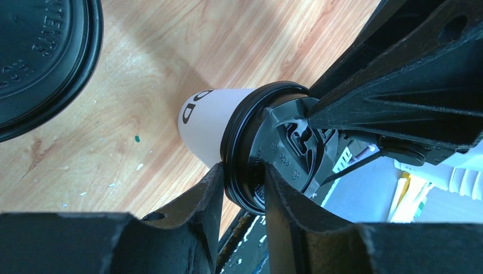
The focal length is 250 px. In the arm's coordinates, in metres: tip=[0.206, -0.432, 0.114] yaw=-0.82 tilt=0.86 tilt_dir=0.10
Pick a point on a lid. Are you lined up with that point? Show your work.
Lid: pixel (50, 29)
Going straight down, the gripper lands at: (205, 148)
Offset right in the picture: about -0.084 m
Offset up in the picture: about 0.066 m
Picture right, in the arm's axes = (cos(yaw), sin(yaw)) = (cos(-0.82), sin(-0.82)) = (0.682, -0.731)
Picture up, in the arm's axes = (-sin(yaw), cos(yaw)) = (0.731, 0.682)
Move = offset right * picture right + offset up * picture up = -0.084 * (0.682, -0.731) + 0.066 * (0.731, 0.682) = (-0.009, 0.106) m
Goal = tip + move = (0.206, -0.432) + (-0.009, 0.106) = (0.197, -0.326) m
Length of the move = sqrt((-0.009)^2 + 0.106^2) = 0.106 m
Lined up (within 0.02 m)? 0.106 >= 0.02, so no
